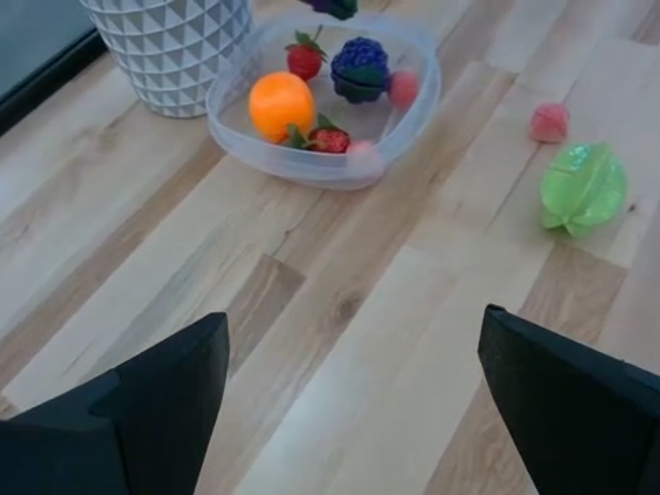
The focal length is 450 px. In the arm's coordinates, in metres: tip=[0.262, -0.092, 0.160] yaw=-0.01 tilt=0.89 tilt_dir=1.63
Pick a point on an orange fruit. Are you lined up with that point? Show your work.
Orange fruit: at (282, 101)
Going straight down, the gripper lands at: (352, 438)
Gap right in the image ≈ -0.042 m
Gap up in the image ≈ 0.234 m
Image right, in the arm's axes = (cos(yaw), sin(yaw)) = (cos(-0.01), sin(-0.01)) = (1.000, -0.010)
Image up, in the arm's axes = (-sin(yaw), cos(yaw)) = (0.010, 1.000)
Move = gap right × image right + gap up × image up = -0.042 × (1.000, -0.010) + 0.234 × (0.010, 1.000) = (-0.040, 0.234) m
Target = tip + move = (0.262, -0.092) + (-0.040, 0.234) = (0.222, 0.142) m
Length of the move = √((-0.040)² + 0.234²) = 0.237 m
Lined up (within 0.02 m)? 0.237 ≥ 0.02, so no
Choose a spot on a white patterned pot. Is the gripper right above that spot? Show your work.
White patterned pot: at (172, 39)
Going straight down, the gripper lands at: (352, 438)
Gap right in the image ≈ -0.127 m
Gap up in the image ≈ 0.282 m
Image right, in the arm's axes = (cos(yaw), sin(yaw)) = (cos(-0.01), sin(-0.01)) = (1.000, -0.010)
Image up, in the arm's axes = (-sin(yaw), cos(yaw)) = (0.010, 1.000)
Move = gap right × image right + gap up × image up = -0.127 × (1.000, -0.010) + 0.282 × (0.010, 1.000) = (-0.124, 0.283) m
Target = tip + move = (0.262, -0.092) + (-0.124, 0.283) = (0.138, 0.191) m
Length of the move = √((-0.124)² + 0.283²) = 0.309 m
Lined up (within 0.02 m)? 0.309 ≥ 0.02, so no
